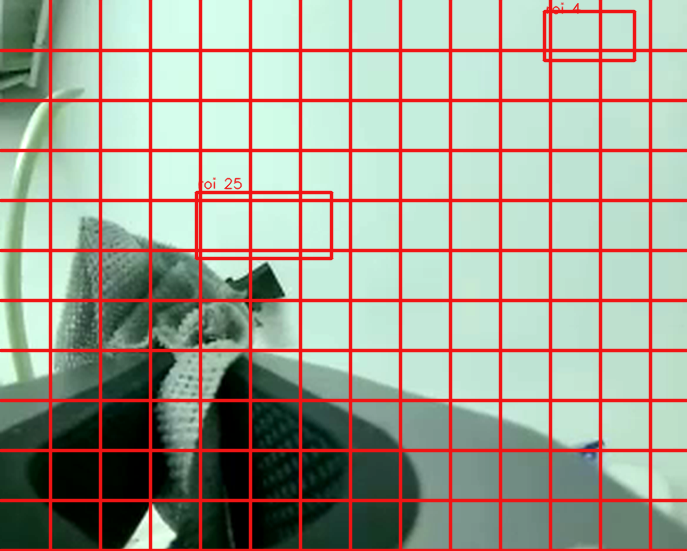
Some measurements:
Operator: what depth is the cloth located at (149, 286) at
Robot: 9.7 centimeters.
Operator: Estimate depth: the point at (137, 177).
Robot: 105.6 centimeters.
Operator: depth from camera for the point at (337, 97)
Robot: 62.0 centimeters.
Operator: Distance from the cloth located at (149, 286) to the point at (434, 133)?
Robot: 57.2 centimeters.
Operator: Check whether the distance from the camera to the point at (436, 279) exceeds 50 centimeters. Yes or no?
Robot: Yes.
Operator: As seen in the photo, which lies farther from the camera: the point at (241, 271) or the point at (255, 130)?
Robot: The point at (241, 271).
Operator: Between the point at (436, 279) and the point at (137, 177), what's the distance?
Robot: 99.8 centimeters.
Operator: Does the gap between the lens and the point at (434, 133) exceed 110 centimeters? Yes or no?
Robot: No.
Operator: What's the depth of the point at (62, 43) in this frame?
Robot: 98.3 centimeters.
